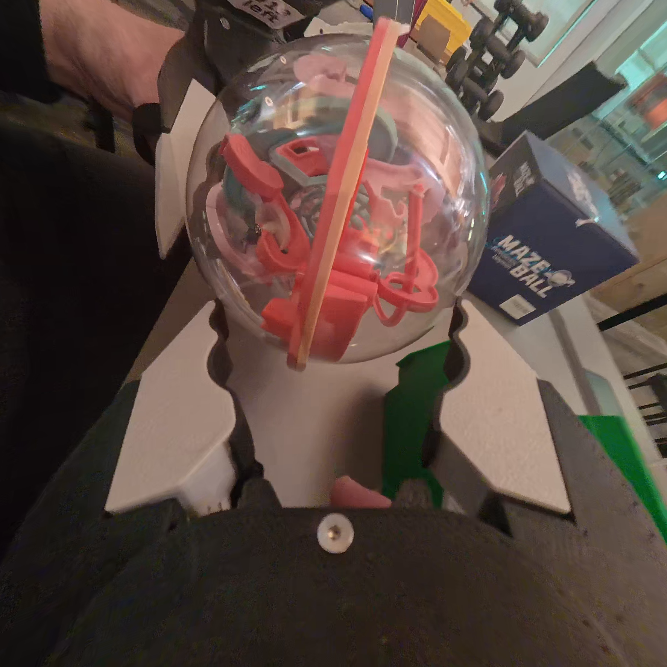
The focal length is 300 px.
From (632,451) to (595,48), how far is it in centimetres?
549.0

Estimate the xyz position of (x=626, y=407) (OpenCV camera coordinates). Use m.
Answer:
(0.518, 0.129, 0.529)

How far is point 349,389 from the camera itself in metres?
0.278

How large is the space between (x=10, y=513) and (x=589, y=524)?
0.232 m

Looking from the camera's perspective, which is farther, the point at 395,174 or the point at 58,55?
the point at 58,55

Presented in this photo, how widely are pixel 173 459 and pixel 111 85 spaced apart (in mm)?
283

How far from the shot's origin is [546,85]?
388.1cm

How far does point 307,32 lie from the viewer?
609mm

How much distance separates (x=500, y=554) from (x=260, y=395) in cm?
20.7

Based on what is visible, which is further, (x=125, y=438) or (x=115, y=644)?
(x=125, y=438)

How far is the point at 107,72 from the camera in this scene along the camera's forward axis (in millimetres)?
209

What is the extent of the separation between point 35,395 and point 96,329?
0.165 feet

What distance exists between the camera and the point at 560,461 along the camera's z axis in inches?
2.55

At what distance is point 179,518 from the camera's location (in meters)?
0.060

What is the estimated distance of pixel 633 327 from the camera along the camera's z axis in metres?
2.978

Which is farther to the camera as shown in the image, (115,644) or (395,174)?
(395,174)

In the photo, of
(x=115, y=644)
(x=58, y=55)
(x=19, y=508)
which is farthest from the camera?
(x=58, y=55)

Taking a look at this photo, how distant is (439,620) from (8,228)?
0.995 ft

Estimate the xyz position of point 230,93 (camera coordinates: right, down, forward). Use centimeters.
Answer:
(-3.8, -9.0, 11.1)

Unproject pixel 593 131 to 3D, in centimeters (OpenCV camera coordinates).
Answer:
(348.0, -270.9, 388.7)

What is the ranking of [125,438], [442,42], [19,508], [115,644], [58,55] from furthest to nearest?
1. [442,42]
2. [58,55]
3. [19,508]
4. [125,438]
5. [115,644]

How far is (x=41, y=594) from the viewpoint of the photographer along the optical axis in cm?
4.8

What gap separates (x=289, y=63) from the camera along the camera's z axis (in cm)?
10.6
